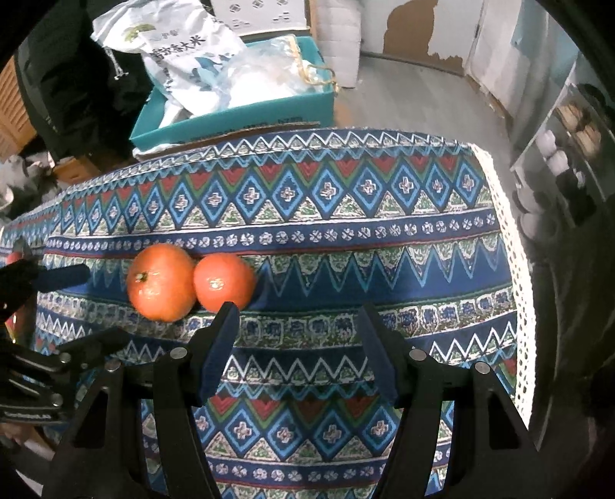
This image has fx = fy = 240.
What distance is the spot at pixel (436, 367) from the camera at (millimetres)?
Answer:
63
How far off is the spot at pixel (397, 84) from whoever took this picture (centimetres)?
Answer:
86.9
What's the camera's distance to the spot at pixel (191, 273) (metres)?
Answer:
0.159
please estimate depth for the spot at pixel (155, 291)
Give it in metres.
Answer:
0.141
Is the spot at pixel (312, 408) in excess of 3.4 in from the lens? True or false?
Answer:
true
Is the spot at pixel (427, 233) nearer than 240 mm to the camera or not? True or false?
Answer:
true
